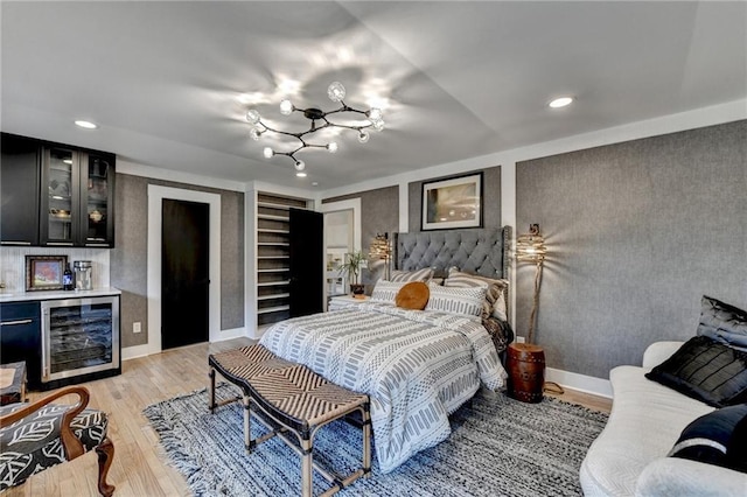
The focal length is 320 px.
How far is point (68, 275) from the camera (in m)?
3.56
